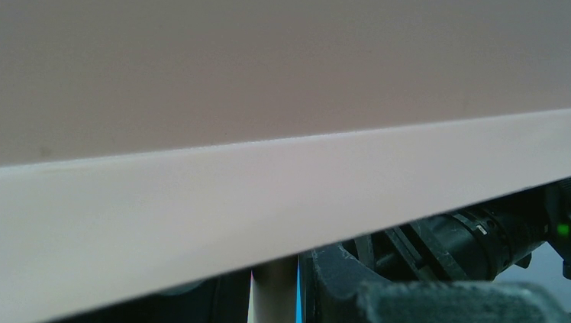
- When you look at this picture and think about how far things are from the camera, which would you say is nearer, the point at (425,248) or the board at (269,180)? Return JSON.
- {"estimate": "board at (269,180)"}
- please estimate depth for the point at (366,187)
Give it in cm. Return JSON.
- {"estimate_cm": 7.5}
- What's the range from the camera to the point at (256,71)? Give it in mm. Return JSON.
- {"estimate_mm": 82}
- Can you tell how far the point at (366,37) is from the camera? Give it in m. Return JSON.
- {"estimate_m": 0.092}
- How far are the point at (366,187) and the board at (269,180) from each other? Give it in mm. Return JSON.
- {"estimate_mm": 22}
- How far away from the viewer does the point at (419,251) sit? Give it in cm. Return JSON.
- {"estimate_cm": 20.1}
